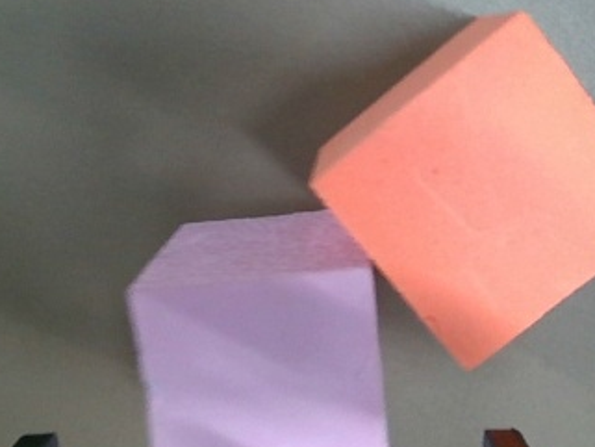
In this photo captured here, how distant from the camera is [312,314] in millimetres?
170

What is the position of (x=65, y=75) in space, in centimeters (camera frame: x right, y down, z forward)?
(-7.1, -4.6, 22.0)

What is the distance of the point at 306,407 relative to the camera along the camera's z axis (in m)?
0.175

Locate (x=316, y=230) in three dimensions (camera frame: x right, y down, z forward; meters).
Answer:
(0.005, 0.002, 0.202)

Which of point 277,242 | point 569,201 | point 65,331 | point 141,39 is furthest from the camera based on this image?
point 65,331

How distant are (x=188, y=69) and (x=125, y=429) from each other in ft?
0.403

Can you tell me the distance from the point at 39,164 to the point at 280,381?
0.360ft

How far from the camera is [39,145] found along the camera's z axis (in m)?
0.226

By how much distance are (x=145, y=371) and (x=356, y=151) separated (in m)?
0.073

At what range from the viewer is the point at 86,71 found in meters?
0.220

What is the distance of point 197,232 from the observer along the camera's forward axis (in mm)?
218

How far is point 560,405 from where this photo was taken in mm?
234

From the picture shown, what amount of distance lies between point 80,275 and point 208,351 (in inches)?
3.17

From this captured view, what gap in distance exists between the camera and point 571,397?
0.233 metres

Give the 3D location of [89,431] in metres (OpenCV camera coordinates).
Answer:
(-0.070, 0.070, 0.249)

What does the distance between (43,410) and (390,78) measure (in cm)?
16.0

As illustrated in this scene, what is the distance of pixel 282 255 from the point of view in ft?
0.602

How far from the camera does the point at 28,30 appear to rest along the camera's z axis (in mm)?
218

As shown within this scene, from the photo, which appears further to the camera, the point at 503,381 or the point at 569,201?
the point at 503,381

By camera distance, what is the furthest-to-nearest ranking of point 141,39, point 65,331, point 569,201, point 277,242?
point 65,331 > point 141,39 > point 277,242 > point 569,201

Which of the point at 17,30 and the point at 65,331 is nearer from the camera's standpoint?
the point at 17,30

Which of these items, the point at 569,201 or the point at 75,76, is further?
the point at 75,76
